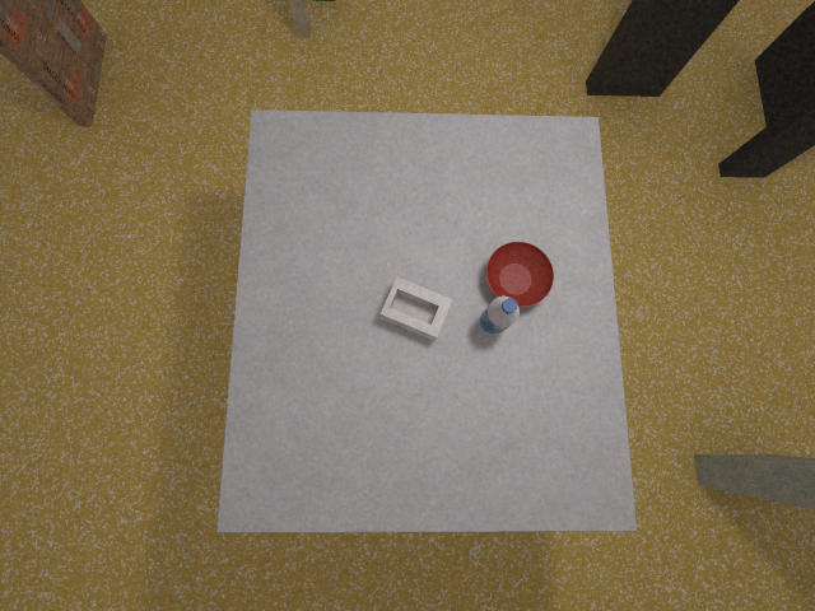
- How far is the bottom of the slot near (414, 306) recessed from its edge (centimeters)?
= 4
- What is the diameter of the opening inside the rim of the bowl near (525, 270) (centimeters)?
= 15
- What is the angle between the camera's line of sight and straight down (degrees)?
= 13
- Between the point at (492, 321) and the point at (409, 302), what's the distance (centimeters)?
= 21
